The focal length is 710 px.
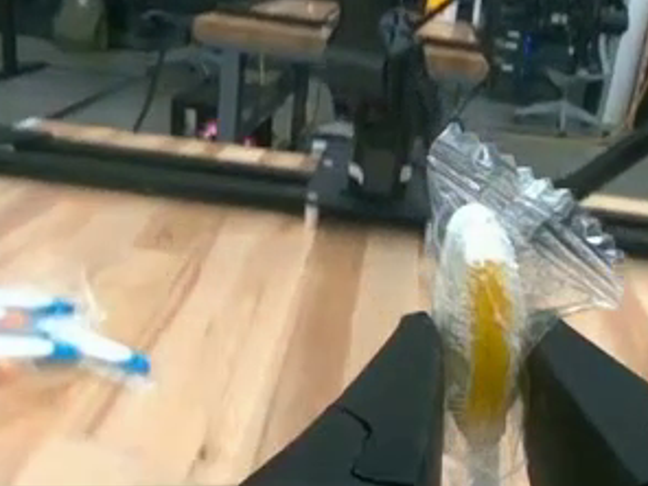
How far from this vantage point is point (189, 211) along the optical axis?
62.8 centimetres

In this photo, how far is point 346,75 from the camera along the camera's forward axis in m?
0.58

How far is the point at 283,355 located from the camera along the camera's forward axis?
43.3 centimetres

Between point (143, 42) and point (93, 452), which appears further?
point (143, 42)

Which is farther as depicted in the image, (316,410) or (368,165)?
(368,165)

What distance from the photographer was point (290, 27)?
1.93m

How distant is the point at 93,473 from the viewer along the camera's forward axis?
333mm

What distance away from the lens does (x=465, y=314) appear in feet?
0.32

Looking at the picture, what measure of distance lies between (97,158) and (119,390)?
0.36 m

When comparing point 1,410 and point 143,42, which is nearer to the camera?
point 1,410

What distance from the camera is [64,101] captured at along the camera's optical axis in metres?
4.08

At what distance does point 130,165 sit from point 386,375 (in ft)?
2.12

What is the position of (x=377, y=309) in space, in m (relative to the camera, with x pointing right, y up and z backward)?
(0.039, -0.046, -0.495)

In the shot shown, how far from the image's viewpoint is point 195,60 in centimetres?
496.3

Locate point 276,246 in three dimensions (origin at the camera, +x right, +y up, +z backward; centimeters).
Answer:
(-3.5, -0.2, -58.0)

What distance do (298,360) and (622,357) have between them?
217 mm

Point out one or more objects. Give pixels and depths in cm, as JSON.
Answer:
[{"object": "wrapped toothbrush", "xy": [478, 336], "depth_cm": 9.6}]

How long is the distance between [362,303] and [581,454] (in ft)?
1.41
